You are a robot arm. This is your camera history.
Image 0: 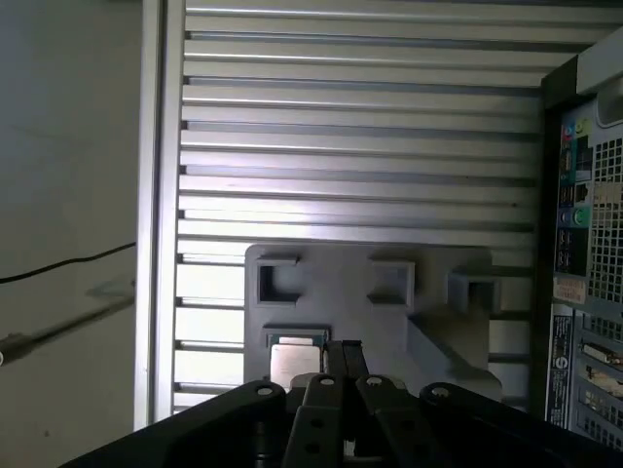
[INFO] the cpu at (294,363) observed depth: 32.7 cm.
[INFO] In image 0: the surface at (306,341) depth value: 32.8 cm.
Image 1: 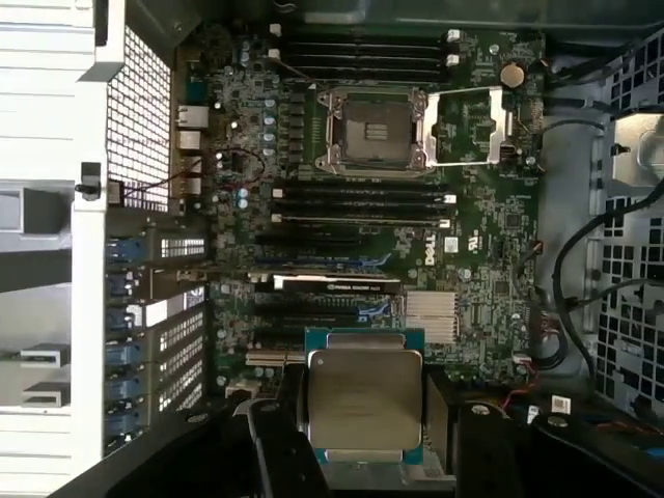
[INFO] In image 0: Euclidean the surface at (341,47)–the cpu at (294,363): 27.7 cm.
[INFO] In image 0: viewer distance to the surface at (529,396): 34.2 cm.
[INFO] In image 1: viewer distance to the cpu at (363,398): 15.5 cm.
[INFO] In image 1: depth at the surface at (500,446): 9.1 cm.
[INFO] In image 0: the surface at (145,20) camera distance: 34.2 cm.
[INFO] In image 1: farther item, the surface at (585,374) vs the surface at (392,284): The surface at (585,374).
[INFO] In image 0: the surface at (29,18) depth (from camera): 117.3 cm.
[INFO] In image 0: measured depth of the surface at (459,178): 34.0 cm.
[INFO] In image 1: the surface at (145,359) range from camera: 25.1 cm.
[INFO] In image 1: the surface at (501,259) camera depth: 35.9 cm.
